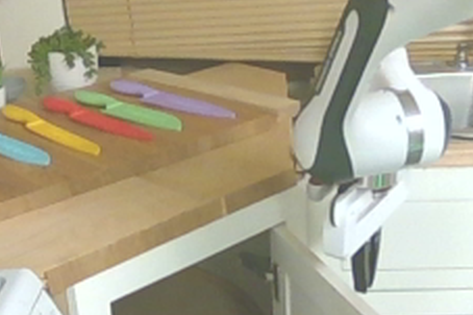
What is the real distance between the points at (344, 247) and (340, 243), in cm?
0.9
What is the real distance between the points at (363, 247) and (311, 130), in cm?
25.6
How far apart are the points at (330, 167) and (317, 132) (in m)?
0.042
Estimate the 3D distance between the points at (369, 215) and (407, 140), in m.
0.181
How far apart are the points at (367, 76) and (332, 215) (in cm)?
23.2
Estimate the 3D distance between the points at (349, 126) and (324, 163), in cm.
5.1
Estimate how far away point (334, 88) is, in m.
0.857
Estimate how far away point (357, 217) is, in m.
1.046
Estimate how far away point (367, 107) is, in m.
0.914
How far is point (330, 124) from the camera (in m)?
0.880
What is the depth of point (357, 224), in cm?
104.5
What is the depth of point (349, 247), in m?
1.039
